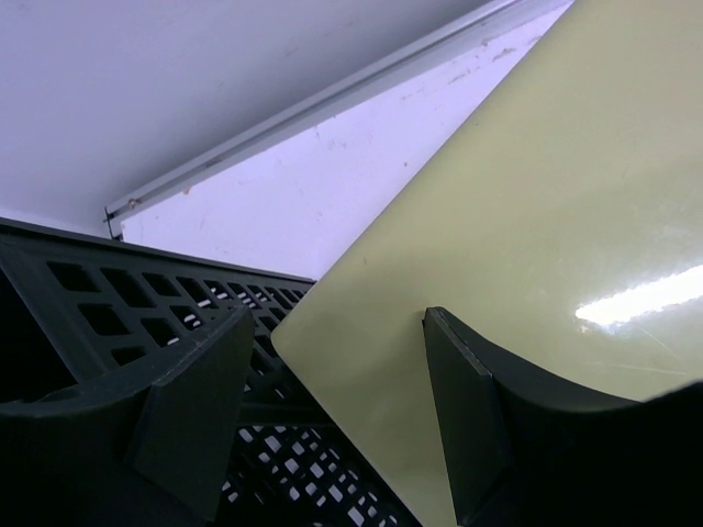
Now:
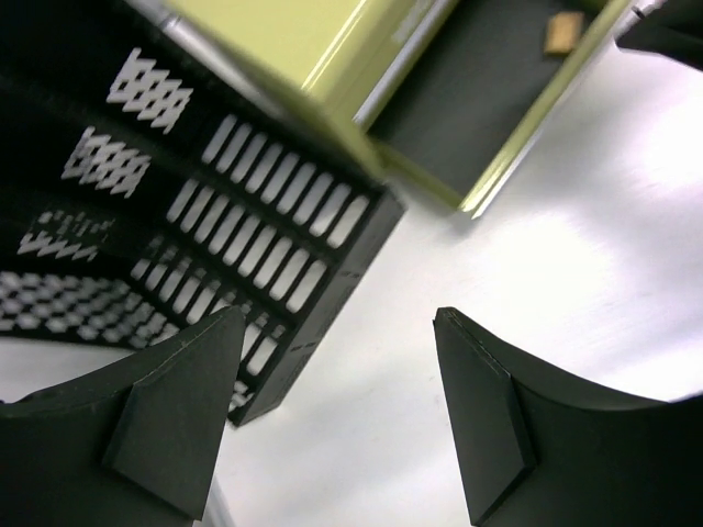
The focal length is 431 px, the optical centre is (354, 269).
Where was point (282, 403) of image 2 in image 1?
out of view
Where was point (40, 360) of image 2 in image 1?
out of view
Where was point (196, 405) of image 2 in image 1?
on the gripper
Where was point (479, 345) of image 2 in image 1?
on the gripper
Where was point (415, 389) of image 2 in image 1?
out of view
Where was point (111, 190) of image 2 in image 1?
hidden
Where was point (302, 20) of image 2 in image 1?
hidden
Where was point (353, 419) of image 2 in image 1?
out of view
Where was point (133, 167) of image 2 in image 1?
hidden
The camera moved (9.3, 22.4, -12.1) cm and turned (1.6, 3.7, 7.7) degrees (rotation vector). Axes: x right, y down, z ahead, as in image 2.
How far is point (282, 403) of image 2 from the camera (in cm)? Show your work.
Same point in image 1: out of view, so can't triangulate
Depth: about 45.5 cm
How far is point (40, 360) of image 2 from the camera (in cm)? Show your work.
Same point in image 1: out of view, so can't triangulate
Depth: about 46.9 cm
